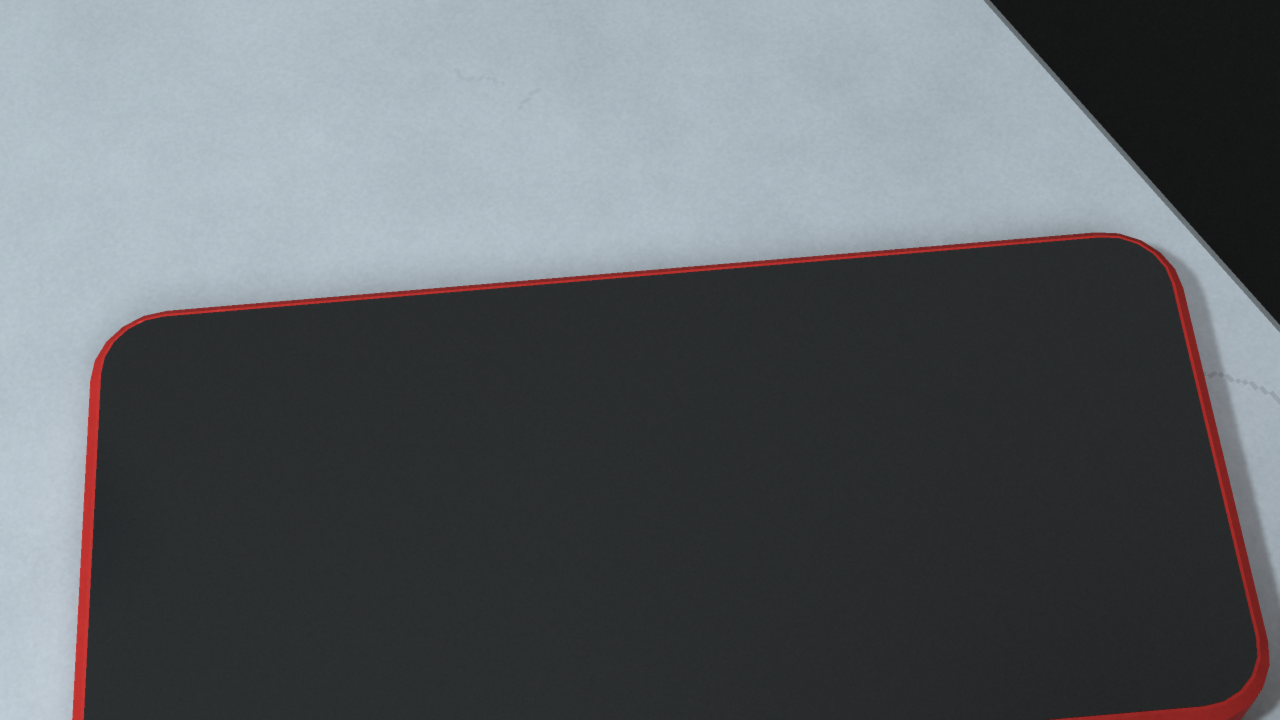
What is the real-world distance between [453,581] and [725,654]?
0.126 feet

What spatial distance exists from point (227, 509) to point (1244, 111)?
75.9 centimetres

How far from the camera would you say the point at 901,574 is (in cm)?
29.5

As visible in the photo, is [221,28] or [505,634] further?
[221,28]

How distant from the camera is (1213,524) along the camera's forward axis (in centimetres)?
29.7

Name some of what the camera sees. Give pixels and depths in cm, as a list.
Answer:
- phone (674, 499): 30.2 cm

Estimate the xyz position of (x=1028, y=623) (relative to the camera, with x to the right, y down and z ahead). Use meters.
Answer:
(0.052, 0.035, 0.291)

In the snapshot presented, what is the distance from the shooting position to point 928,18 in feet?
1.156

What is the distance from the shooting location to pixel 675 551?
11.72 inches

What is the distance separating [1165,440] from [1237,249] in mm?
767

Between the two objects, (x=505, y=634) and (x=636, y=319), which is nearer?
(x=505, y=634)

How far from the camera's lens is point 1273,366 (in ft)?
1.045

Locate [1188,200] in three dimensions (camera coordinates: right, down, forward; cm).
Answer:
(26.7, -7.8, 105.7)

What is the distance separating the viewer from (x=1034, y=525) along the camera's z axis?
29.8cm

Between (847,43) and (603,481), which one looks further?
(847,43)

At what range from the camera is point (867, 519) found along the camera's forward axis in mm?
299

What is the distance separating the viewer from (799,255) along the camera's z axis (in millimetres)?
331

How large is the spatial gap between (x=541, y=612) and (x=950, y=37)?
0.121 m
